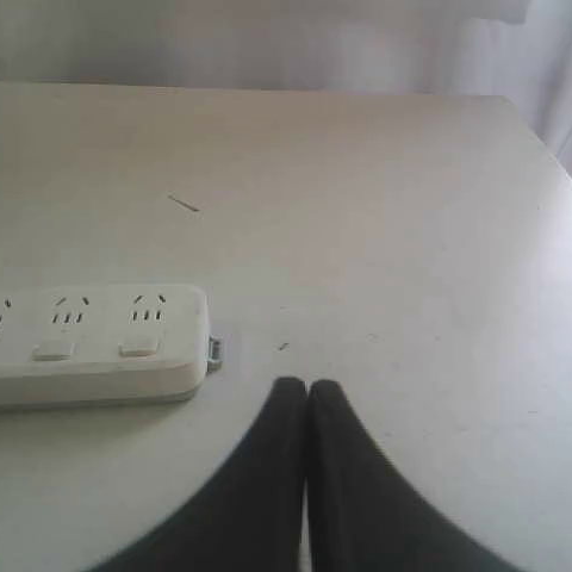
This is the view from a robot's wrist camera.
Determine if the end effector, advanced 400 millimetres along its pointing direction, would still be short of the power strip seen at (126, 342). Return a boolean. False
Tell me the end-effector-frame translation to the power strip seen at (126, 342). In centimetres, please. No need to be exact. The gripper should go 9 centimetres left, 7 centimetres down and 16 centimetres forward.
